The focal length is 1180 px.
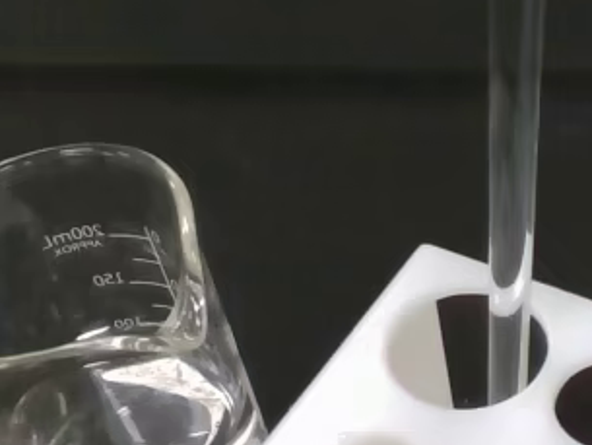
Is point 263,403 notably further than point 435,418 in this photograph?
Yes

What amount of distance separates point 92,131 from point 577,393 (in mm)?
268

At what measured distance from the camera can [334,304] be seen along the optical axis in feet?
1.174

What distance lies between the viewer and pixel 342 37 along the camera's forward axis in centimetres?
45.7

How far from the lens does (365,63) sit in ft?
1.449

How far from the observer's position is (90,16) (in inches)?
19.72

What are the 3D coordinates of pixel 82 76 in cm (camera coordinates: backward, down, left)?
(-47.0, -5.7, 8.3)

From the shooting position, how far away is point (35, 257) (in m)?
0.291

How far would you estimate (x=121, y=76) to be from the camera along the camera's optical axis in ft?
1.526

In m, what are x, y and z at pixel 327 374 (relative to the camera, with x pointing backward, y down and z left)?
(-0.227, 0.029, -0.006)

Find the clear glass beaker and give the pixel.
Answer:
(72, 372)

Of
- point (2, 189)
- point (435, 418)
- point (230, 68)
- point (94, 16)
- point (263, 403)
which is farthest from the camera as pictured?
point (94, 16)

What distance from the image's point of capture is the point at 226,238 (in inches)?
15.27

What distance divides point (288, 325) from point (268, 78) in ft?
0.409

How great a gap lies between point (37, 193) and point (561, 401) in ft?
0.438

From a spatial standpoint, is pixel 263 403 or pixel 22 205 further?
pixel 263 403

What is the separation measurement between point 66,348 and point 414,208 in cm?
17.7

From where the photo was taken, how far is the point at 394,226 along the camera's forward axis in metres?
0.377
